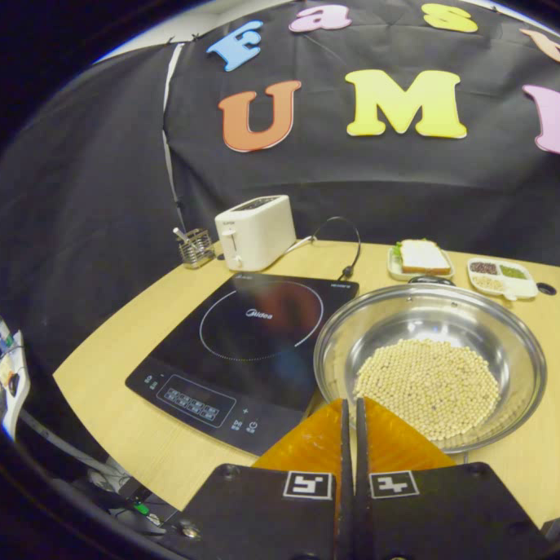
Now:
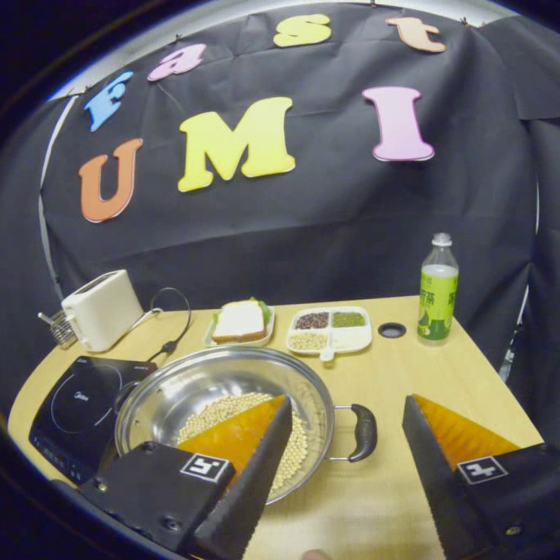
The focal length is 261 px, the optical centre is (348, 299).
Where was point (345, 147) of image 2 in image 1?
[509, 129]
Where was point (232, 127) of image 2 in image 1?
[404, 88]
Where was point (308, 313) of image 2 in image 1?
[478, 261]
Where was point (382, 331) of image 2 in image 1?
[539, 287]
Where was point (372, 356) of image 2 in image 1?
[538, 305]
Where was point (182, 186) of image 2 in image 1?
[351, 130]
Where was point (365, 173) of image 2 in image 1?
[527, 155]
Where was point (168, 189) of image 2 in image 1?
[334, 130]
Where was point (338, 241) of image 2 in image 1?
[497, 207]
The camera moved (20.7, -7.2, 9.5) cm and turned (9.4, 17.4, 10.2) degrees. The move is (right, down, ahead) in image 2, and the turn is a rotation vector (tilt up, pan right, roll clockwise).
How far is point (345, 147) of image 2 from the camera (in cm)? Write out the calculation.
In image 1: (509, 129)
Lens distortion: too large to triangulate
Depth ≈ 60.2 cm
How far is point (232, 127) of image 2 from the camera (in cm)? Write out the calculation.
In image 1: (404, 88)
Lens distortion: too large to triangulate
Depth ≈ 54.5 cm
